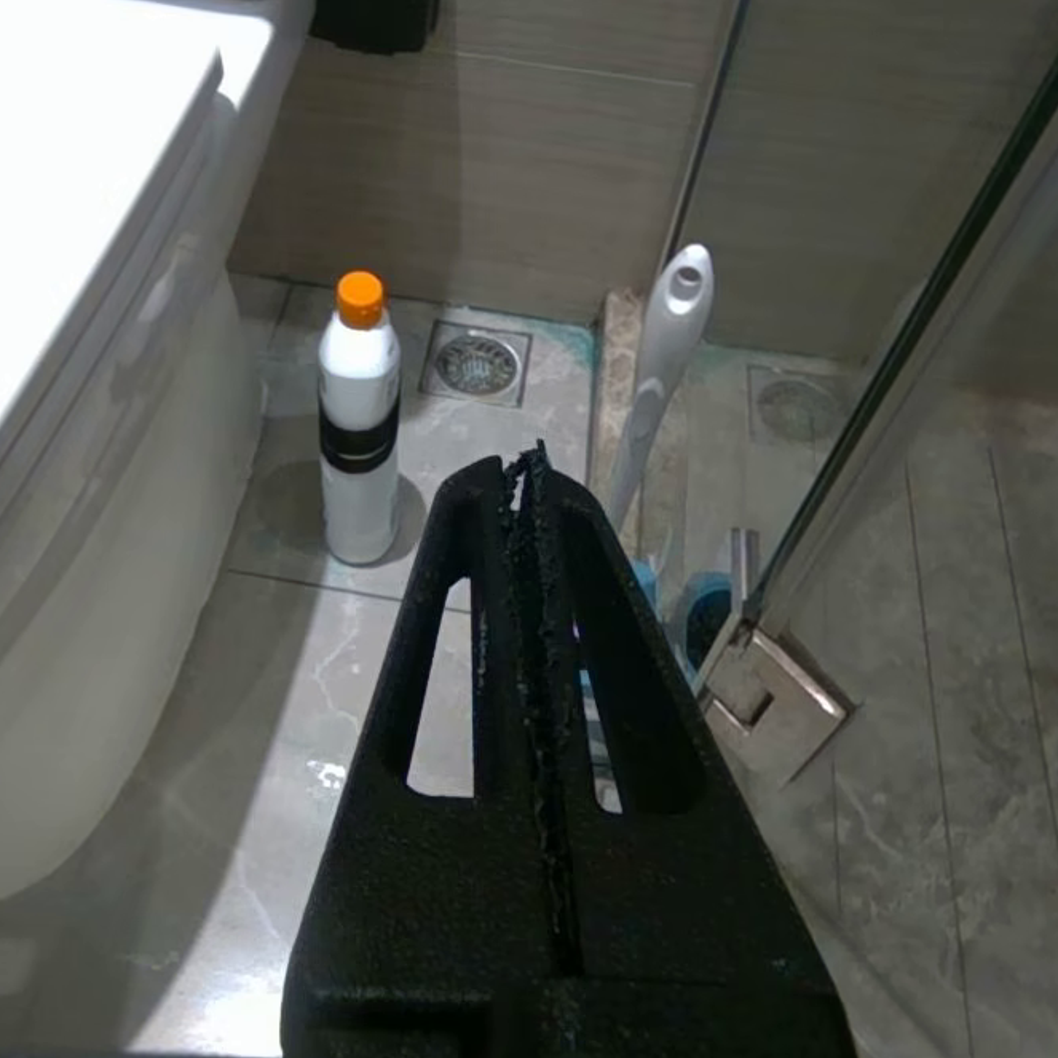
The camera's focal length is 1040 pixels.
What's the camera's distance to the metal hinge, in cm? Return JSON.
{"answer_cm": 50.3}
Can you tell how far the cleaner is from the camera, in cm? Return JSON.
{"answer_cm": 74.4}
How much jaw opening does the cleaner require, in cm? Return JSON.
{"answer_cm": 5.9}
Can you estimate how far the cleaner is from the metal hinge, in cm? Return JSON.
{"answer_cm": 36.0}
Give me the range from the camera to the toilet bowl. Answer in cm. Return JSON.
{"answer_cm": 66.2}
